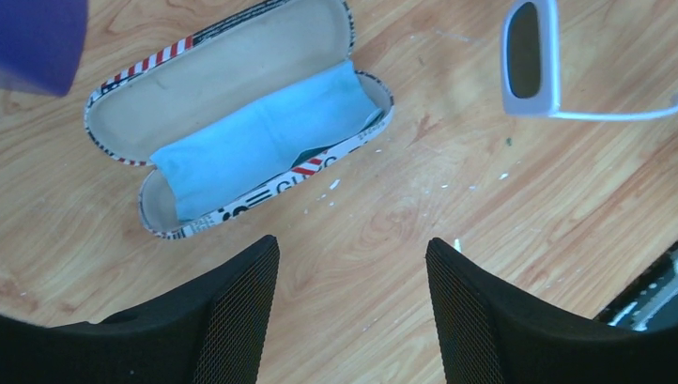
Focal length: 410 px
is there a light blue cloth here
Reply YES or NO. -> YES.
